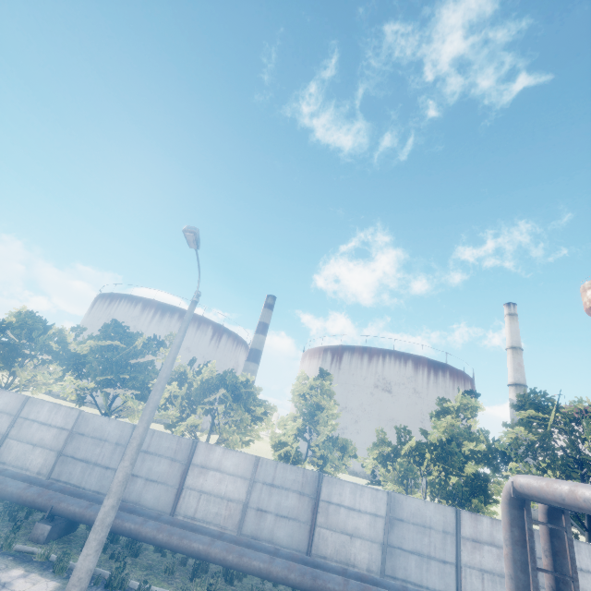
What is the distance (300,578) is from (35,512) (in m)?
10.6

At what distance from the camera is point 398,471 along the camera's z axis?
15836 millimetres

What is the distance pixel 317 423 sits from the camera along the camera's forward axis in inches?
631

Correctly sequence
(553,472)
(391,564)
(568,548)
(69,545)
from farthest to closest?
(553,472) → (391,564) → (69,545) → (568,548)

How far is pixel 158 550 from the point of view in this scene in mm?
10797

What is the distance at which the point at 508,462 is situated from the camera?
54.8ft

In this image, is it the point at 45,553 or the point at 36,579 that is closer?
the point at 36,579

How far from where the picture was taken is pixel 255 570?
363 inches

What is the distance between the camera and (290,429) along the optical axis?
52.1 feet

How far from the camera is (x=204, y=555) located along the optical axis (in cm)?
939

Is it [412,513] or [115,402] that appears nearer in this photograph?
[412,513]

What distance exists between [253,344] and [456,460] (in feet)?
212

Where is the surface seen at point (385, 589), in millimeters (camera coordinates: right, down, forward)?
(2966, 9689, 9734)

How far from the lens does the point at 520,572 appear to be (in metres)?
7.72

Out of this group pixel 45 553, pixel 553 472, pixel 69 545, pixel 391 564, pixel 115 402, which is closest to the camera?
pixel 45 553

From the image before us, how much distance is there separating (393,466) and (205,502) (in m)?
10.2

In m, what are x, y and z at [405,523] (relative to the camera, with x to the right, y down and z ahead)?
(4.55, 9.38, 12.18)

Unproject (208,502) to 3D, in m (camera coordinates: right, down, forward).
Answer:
(-3.69, 8.78, 12.51)

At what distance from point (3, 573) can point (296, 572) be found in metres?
7.98

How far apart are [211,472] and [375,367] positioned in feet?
227

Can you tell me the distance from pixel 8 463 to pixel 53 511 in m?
5.68

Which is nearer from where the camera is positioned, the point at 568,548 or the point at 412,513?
the point at 568,548

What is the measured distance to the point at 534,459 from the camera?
48.9 ft
